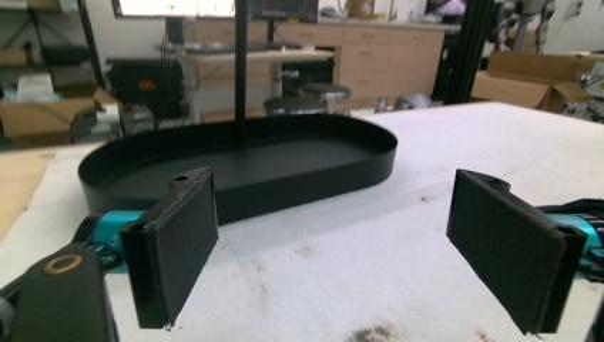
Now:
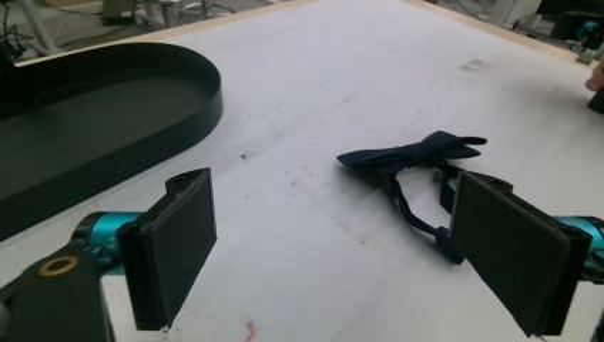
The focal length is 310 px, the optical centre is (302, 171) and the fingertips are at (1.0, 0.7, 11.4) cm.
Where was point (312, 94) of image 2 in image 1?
[475, 164]
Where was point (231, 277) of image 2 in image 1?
[444, 288]
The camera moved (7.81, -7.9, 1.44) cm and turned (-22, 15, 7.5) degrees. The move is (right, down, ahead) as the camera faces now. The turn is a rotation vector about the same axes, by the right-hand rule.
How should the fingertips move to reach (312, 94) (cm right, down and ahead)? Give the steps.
Match in image 1: (475, 164)
Lens distortion: small
Corrected for the turn = (475, 164) rotated by (22, -15, -7.5) degrees = (381, 27)
Disparity in x = 381 - 312 = 69 px
Pixels from centre = 381 - 302 = 79 px
Depth = (focal length * move right - pixels from centre * move ahead) / disparity = (310 * 7.81 - 79 * 1.44) / 69 = (2421.1 - 113.76) / 69 = 2307.34 / 69 = 33.4 cm
Right of the camera = (x - centre x) * depth / focal length = (312 - 302) * 33.4 / 310 = 1.1 cm
Down from the camera = (y - centre y) * depth / focal length = (94 - 171) * 33.4 / 310 = -8.3 cm
From the fingertips = (right, down, depth) - fingertips = (1.1, -8.3, 33.4) - (1.0, 0.7, 11.4) = (0.1, -9.0, 22.0) cm
Would closing now pinch that exact spot? no
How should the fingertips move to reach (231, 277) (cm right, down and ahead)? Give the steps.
Match in image 1: (444, 288)
Lens distortion: small
Corrected for the turn = (444, 288) rotated by (22, -15, -7.5) degrees = (354, 148)
Disparity in y = 148 - 277 = -129 px
Pixels from centre = 148 - 171 = -23 px
Depth = (focal length * move down - pixels from centre * move ahead) / disparity = (310 * (-7.9) - (-23) * 1.44) / (-129) = (-2449 - (-33.12)) / (-129) = -2415.88 / (-129) = 18.7 cm
Right of the camera = (x - centre x) * depth / focal length = (231 - 302) * 18.7 / 310 = -4.3 cm
Down from the camera = (y - centre y) * depth / focal length = (277 - 171) * 18.7 / 310 = 6.4 cm
From the fingertips = (right, down, depth) - fingertips = (-4.3, 6.4, 18.7) - (1.0, 0.7, 11.4) = (-5.3, 5.7, 7.3) cm
Would closing now pinch that exact spot? no
